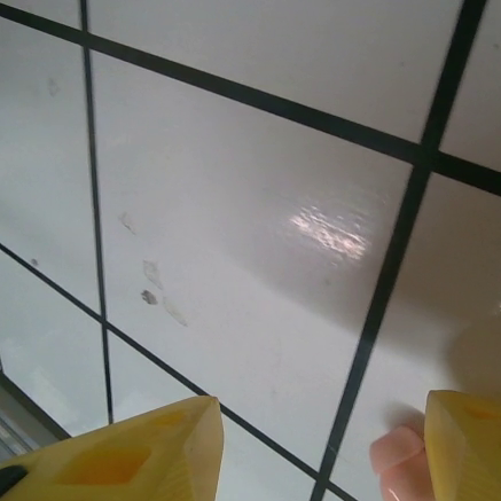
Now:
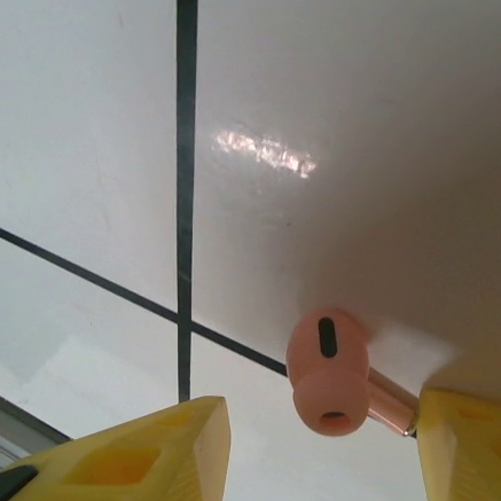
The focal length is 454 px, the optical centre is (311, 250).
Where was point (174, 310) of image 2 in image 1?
[316, 469]
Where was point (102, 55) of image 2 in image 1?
[306, 297]
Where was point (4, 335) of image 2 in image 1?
hidden
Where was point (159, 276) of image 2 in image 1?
[310, 441]
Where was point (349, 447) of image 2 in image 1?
out of view
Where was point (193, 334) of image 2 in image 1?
[327, 490]
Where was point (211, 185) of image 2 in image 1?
[374, 397]
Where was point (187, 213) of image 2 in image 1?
[348, 409]
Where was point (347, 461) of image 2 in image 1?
out of view
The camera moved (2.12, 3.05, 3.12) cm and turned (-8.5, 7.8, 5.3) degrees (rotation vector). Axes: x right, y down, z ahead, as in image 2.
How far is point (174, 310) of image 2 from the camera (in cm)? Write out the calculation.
Same point in image 1: (316, 469)
Lens distortion: small
With the camera's turn undone = (316, 469) rotated by (8.5, -7.8, -5.3) degrees = (272, 393)
Disparity in x = 272 - 174 = 98 px
Pixels from centre = 272 - 311 = -39 px
Depth = (focal length · move right - pixels from centre · move ahead) / disparity = (454 · 2.12 - (-39) · 3.12) / 98 = (962.48 - (-121.68)) / 98 = 1084.16 / 98 = 11.1 cm
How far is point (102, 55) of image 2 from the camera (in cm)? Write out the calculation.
Same point in image 1: (306, 297)
Lens distortion: small
With the camera's turn undone = (306, 297) rotated by (8.5, -7.8, -5.3) degrees = (245, 233)
Disparity in y = 233 - 55 = 178 px
Pixels from centre = 233 - 250 = -17 px
Depth = (focal length · move down - pixels from centre · move ahead) / disparity = (454 · 3.05 - (-17) · 3.12) / 178 = (1384.7 - (-53.04)) / 178 = 1437.74 / 178 = 8.1 cm
